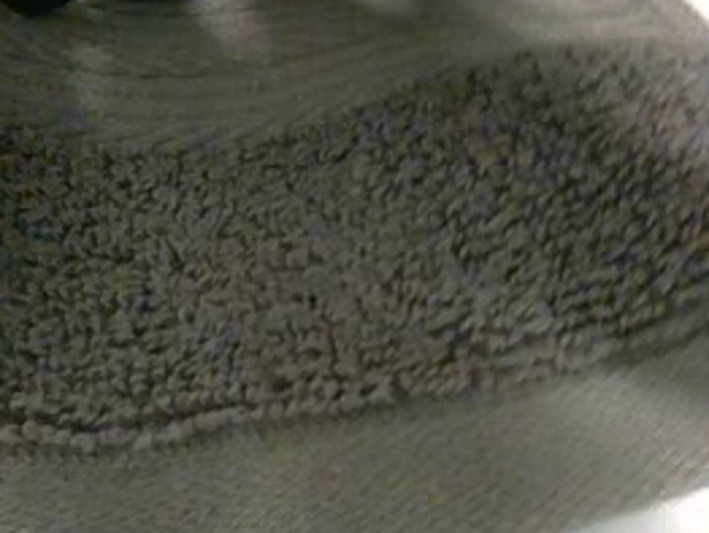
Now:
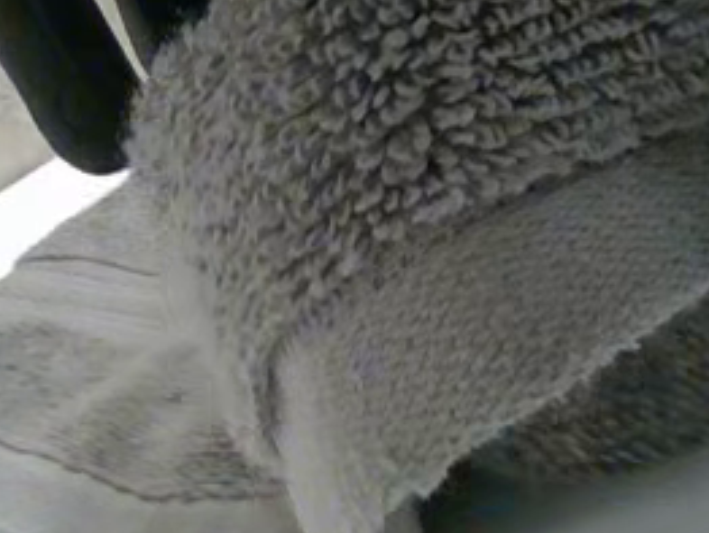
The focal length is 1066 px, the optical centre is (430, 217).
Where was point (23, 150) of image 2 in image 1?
out of view
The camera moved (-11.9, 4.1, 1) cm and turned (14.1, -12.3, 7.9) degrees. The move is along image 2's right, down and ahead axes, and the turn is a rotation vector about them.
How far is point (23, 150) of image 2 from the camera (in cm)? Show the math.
In image 1: out of view, so can't triangulate
Estimated depth: about 66.9 cm
